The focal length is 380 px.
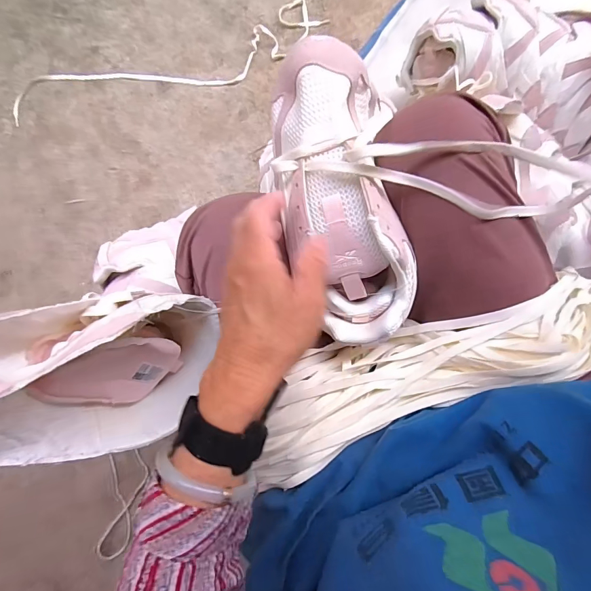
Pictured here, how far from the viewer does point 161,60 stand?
33.10 inches

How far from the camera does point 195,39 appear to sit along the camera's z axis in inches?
32.98

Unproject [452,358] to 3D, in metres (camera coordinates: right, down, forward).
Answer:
(0.136, 0.055, 0.318)

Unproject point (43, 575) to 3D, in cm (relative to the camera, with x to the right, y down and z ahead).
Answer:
(-56.1, 62.5, 84.8)

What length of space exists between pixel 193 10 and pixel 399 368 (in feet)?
2.954

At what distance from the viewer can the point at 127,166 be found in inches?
32.38

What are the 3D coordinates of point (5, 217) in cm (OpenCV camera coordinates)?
(-62.1, -16.5, 85.4)

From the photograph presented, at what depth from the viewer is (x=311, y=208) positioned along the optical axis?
31.0 centimetres

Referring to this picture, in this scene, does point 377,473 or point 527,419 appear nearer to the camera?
point 527,419

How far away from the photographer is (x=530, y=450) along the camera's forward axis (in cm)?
24.4

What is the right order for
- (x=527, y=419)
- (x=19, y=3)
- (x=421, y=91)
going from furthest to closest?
(x=19, y=3)
(x=421, y=91)
(x=527, y=419)

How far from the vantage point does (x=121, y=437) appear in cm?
37.8

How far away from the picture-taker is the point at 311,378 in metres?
0.343

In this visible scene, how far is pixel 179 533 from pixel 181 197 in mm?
701

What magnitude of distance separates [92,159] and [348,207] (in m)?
0.728

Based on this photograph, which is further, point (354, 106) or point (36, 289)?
point (36, 289)

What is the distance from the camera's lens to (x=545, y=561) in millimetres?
200

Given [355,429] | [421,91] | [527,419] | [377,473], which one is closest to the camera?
[527,419]

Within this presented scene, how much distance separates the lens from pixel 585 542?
20.0 centimetres

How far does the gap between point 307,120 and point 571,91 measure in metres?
0.558

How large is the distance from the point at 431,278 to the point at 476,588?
220 mm

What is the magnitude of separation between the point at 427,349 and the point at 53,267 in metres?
0.872

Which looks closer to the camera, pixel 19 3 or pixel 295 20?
pixel 295 20
